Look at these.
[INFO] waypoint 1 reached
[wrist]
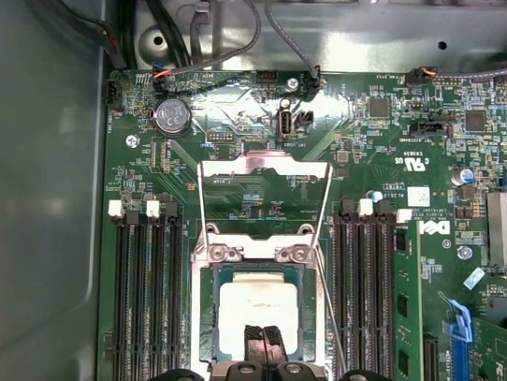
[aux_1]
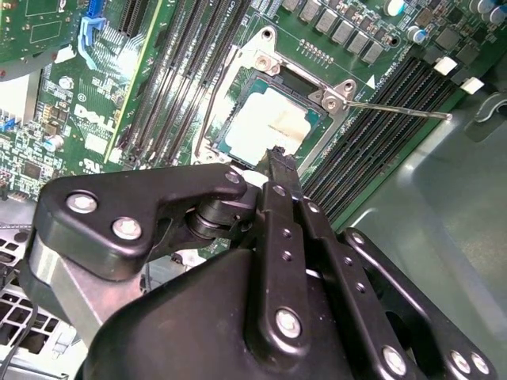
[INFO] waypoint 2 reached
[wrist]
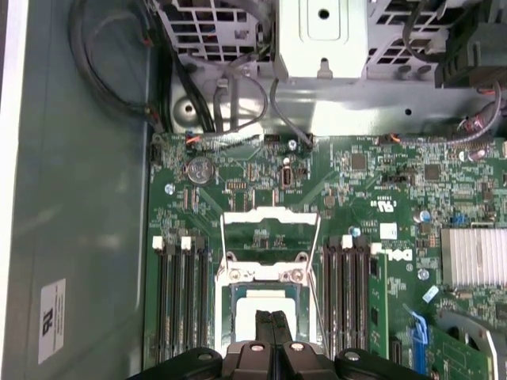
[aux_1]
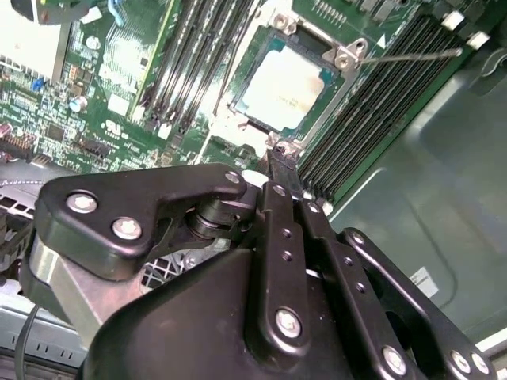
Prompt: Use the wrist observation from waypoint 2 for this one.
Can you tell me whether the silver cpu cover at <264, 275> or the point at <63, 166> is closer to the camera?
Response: the point at <63, 166>

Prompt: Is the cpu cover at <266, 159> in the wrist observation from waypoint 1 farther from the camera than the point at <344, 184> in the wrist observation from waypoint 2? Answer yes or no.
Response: no

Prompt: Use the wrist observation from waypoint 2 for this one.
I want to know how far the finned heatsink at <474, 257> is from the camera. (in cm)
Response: about 23.0 cm

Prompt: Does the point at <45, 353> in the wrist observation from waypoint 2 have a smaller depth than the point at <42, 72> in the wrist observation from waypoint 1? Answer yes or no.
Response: yes

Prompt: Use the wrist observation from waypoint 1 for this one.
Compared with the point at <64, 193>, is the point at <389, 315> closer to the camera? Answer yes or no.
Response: no

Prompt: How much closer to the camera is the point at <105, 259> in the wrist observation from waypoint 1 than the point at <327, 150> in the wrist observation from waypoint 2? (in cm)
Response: 3.7 cm

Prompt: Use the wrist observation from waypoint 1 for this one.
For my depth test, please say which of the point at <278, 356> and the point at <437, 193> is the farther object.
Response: the point at <437, 193>

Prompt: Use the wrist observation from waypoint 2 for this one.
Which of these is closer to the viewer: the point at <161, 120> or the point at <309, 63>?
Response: the point at <309, 63>

